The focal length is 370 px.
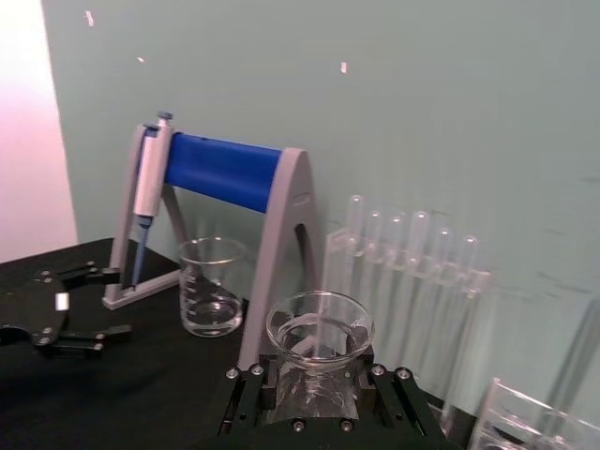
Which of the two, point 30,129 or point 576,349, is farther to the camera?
point 30,129

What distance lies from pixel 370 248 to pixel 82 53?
0.788 meters

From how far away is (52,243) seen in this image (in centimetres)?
101.0

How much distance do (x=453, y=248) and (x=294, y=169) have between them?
6.65 inches

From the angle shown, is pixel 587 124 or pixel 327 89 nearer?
pixel 587 124

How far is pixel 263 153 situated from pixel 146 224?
201 mm

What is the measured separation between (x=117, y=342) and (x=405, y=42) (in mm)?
406

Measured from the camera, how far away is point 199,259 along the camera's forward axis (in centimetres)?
54.3

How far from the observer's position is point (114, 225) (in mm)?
880

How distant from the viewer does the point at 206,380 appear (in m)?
0.435

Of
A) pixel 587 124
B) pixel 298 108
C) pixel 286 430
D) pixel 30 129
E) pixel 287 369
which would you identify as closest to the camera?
pixel 286 430

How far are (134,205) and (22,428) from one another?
29.0cm

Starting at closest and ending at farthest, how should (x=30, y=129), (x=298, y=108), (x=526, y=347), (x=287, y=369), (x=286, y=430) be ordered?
(x=286, y=430), (x=287, y=369), (x=526, y=347), (x=298, y=108), (x=30, y=129)

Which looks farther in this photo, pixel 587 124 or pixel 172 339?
pixel 172 339

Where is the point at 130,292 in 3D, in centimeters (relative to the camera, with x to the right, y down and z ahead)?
(-26.6, 10.8, 58.7)

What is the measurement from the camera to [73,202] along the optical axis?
1014 millimetres

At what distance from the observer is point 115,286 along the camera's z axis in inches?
21.81

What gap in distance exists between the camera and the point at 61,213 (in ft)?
3.300

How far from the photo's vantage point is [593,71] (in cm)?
28.3

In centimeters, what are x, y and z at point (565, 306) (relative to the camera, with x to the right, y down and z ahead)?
(24.3, 7.3, 33.1)

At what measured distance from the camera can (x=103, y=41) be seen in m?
0.729

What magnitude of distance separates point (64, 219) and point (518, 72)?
1101mm

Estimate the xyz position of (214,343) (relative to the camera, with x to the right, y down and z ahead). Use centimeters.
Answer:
(-11.3, 16.1, 50.1)
